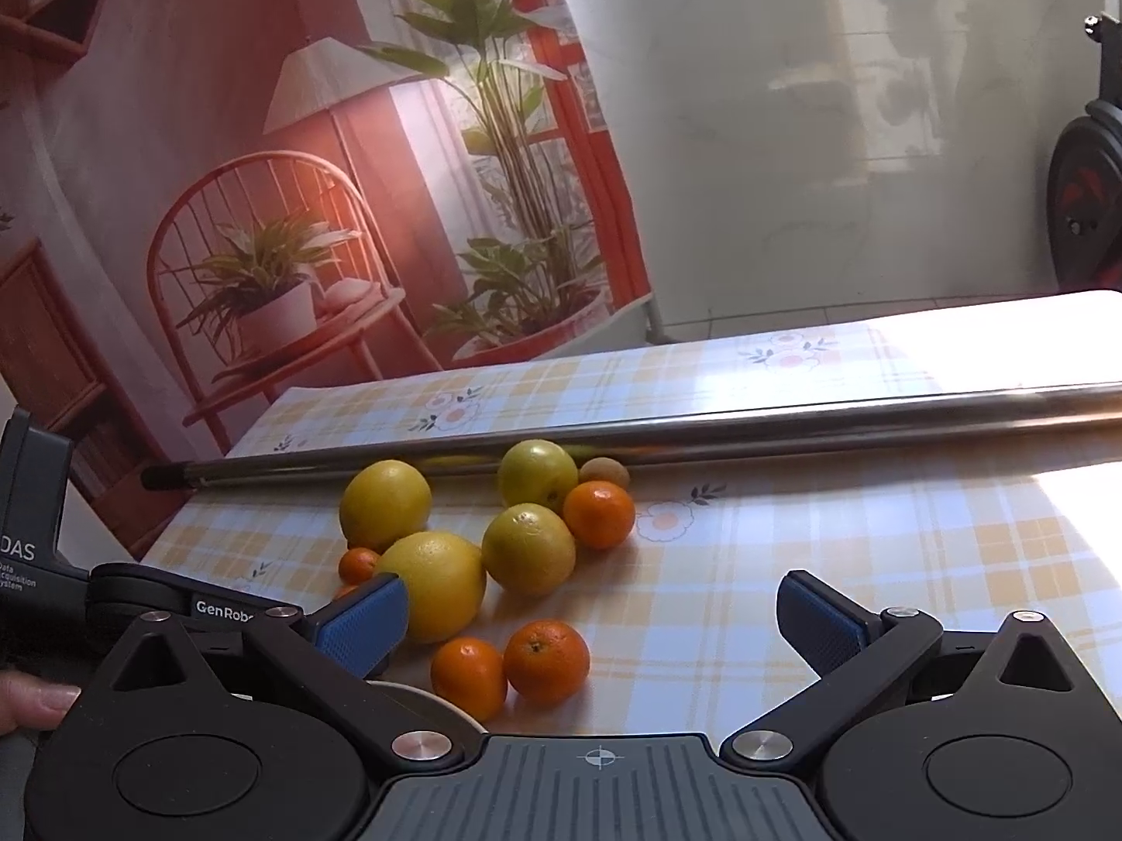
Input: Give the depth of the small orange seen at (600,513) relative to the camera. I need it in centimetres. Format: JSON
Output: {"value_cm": 29.5}
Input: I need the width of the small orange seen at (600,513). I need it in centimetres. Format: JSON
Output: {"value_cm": 3.8}
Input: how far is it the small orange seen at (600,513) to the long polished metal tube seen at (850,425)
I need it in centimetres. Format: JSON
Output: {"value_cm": 14.5}
